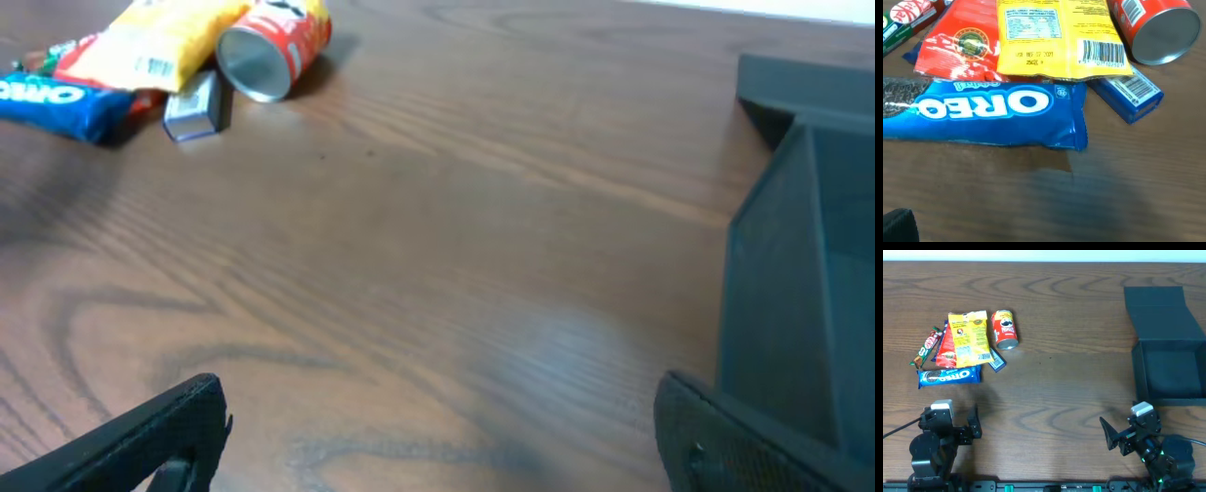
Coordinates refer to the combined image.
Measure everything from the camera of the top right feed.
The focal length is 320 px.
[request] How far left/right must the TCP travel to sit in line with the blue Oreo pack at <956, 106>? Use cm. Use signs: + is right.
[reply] -6.8
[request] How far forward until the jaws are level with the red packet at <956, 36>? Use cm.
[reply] 19.1
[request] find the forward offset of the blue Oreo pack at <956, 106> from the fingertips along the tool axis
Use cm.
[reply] 12.1
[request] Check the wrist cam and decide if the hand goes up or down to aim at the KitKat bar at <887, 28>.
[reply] up
